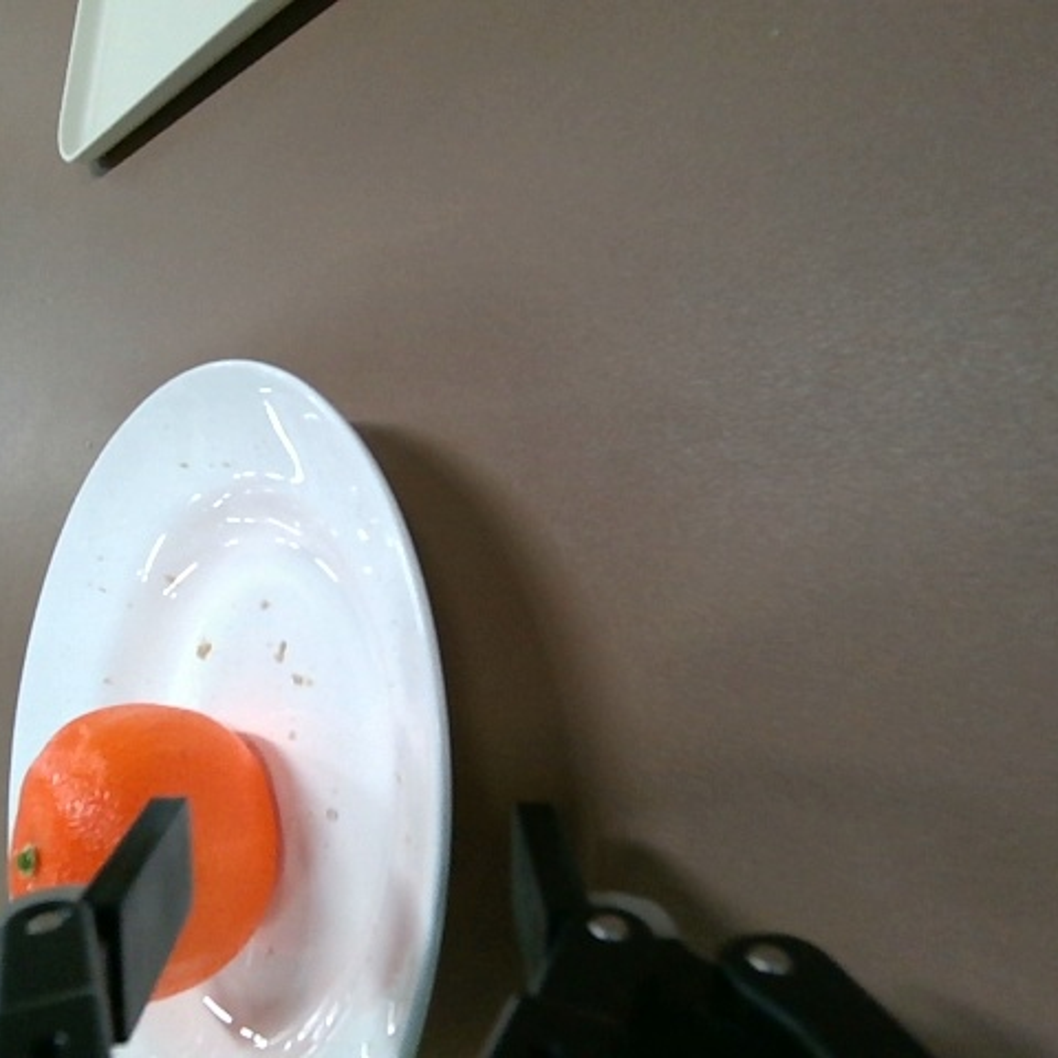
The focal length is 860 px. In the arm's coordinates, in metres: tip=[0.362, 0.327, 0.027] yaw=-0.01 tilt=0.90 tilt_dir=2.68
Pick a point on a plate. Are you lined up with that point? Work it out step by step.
Plate: at (232, 583)
Going straight down, the gripper lands at: (465, 830)
Gap right in the image ≈ -0.094 m
Gap up in the image ≈ 0.067 m
Image right, in the arm's axes = (cos(yaw), sin(yaw)) = (cos(-0.01), sin(-0.01)) = (1.000, -0.010)
Image up, in the arm's axes = (-sin(yaw), cos(yaw)) = (0.010, 1.000)
Move = gap right × image right + gap up × image up = -0.094 × (1.000, -0.010) + 0.067 × (0.010, 1.000) = (-0.093, 0.068) m
Target = tip + move = (0.362, 0.327) + (-0.093, 0.068) = (0.269, 0.395) m
Length of the move = √((-0.093)² + 0.068²) = 0.115 m
Lined up (within 0.02 m)? 0.115 ≥ 0.02, so no
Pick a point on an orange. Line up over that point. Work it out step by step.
Orange: at (120, 759)
Going straight down, the gripper lands at: (465, 830)
Gap right in the image ≈ -0.077 m
Gap up in the image ≈ 0.015 m
Image right, in the arm's axes = (cos(yaw), sin(yaw)) = (cos(-0.01), sin(-0.01)) = (1.000, -0.010)
Image up, in the arm's axes = (-sin(yaw), cos(yaw)) = (0.010, 1.000)
Move = gap right × image right + gap up × image up = -0.077 × (1.000, -0.010) + 0.015 × (0.010, 1.000) = (-0.077, 0.016) m
Target = tip + move = (0.362, 0.327) + (-0.077, 0.016) = (0.285, 0.343) m
Length of the move = √((-0.077)² + 0.016²) = 0.079 m
Lined up to begin with (within 0.02 m)? 0.079 ≥ 0.02, so no
